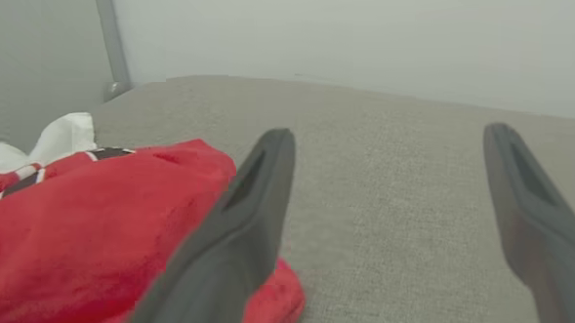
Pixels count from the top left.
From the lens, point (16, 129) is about 66.9 cm away.
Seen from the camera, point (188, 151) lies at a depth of 30.3 cm.
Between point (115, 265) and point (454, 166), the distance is 23.3 cm.
